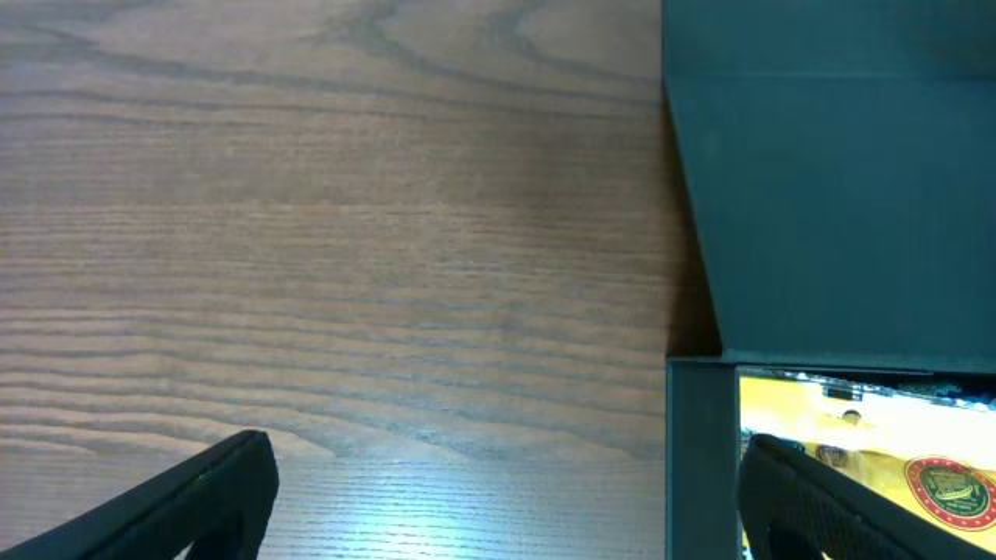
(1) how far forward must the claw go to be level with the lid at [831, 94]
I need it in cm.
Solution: 22.6 cm
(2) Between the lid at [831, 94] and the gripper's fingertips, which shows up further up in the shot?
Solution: the lid at [831, 94]
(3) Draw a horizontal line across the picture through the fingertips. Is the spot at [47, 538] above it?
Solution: no
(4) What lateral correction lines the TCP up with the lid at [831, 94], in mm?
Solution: right: 184 mm
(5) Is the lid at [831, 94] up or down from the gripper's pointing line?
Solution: up
